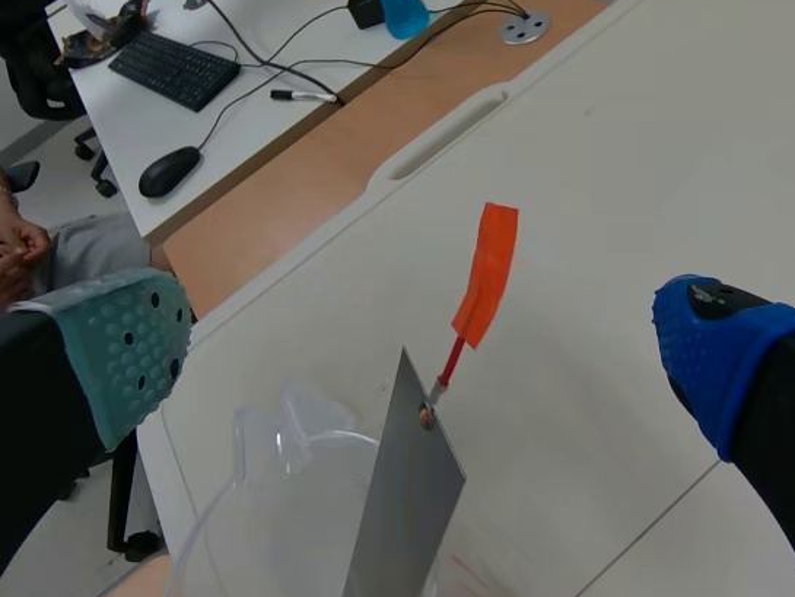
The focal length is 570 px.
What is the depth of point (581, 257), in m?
0.316
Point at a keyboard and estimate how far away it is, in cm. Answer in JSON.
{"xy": [185, 73], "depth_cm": 101.7}
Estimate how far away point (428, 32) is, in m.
0.875
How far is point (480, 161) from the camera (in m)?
0.376
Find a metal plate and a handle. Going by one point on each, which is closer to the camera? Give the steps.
Metal plate: at (517, 29), depth: about 81.8 cm
Handle: at (474, 108), depth: about 41.8 cm
Comparison: 41.8 < 81.8
Answer: handle
